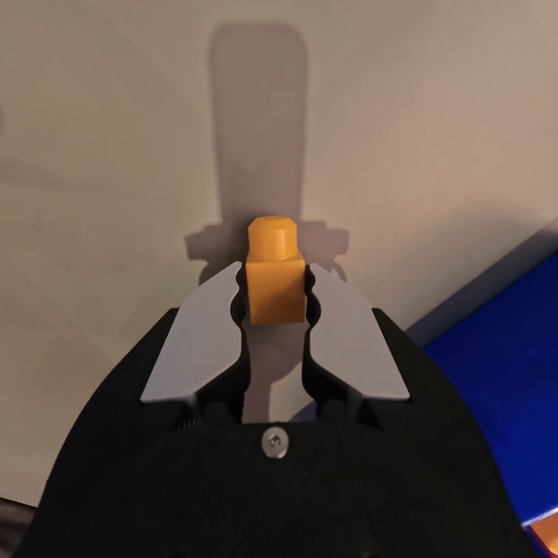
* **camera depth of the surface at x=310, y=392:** 0.077 m.
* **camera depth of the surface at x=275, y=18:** 0.108 m.
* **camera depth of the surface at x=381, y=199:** 0.143 m.
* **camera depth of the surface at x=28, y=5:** 0.101 m.
